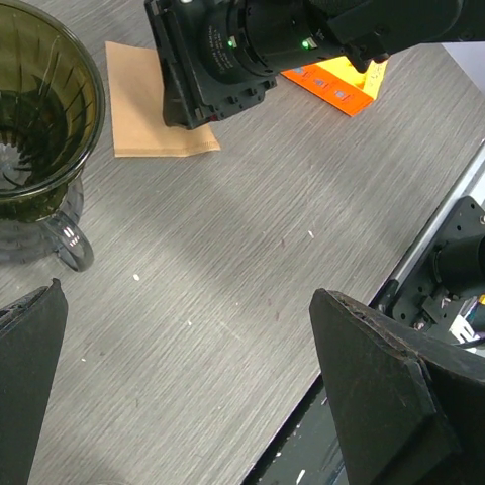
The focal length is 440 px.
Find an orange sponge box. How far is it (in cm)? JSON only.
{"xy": [332, 80], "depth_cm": 45.8}
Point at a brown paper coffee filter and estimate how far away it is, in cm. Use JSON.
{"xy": [144, 138], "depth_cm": 40.9}
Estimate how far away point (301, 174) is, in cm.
46.2
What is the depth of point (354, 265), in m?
0.46
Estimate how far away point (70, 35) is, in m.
0.22
